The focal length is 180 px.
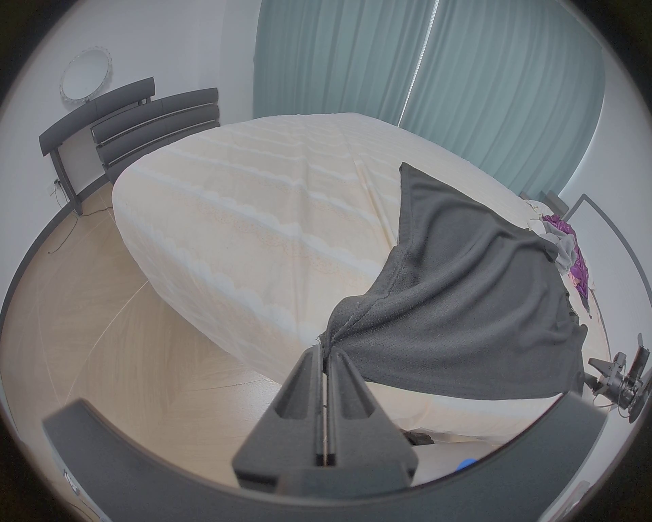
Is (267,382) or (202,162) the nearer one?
(202,162)

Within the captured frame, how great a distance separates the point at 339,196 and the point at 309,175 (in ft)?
0.200

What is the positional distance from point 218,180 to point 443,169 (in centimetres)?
61.2

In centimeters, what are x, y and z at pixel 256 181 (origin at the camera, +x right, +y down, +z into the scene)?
(-9.0, -10.5, 21.0)

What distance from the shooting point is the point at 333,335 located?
10.5cm

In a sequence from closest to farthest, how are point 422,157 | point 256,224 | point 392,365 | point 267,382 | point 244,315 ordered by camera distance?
point 392,365 → point 244,315 → point 256,224 → point 267,382 → point 422,157

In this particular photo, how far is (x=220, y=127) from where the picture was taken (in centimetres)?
35.1

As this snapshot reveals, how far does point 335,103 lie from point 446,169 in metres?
1.491

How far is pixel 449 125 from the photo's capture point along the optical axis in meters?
1.016

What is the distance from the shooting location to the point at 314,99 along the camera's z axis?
1349mm

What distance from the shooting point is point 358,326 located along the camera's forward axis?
0.113 metres

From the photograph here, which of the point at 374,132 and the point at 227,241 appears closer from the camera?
the point at 227,241

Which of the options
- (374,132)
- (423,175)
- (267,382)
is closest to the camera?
(423,175)

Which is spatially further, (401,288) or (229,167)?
(229,167)

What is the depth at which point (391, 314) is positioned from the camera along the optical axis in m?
0.120

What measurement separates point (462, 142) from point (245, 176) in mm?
1734

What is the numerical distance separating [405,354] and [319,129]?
22.38 inches

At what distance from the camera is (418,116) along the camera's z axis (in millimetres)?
1095

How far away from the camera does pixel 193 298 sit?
17.9cm

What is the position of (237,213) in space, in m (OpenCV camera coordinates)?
(-0.092, -0.050, 0.170)

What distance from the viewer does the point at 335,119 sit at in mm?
627

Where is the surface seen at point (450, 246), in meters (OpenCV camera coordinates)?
(0.151, -0.018, 0.186)

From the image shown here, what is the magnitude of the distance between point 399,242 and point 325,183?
0.432 ft
